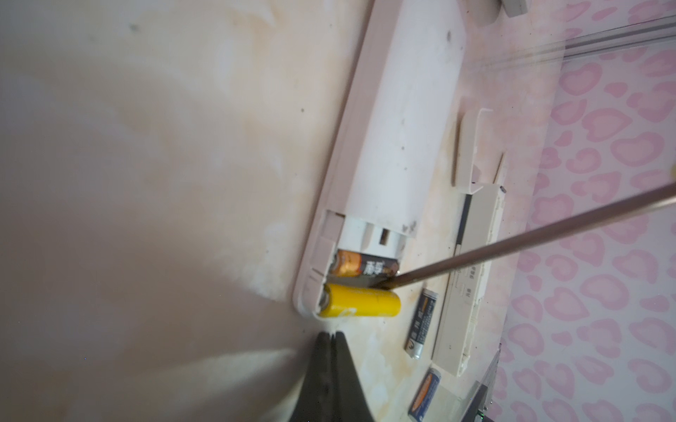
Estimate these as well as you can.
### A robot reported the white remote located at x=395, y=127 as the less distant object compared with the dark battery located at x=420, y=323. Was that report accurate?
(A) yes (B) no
A

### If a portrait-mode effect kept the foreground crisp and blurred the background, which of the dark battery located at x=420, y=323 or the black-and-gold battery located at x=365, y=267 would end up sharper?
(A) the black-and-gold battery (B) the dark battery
A

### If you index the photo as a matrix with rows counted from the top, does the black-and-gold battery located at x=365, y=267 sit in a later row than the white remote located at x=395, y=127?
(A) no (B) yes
B

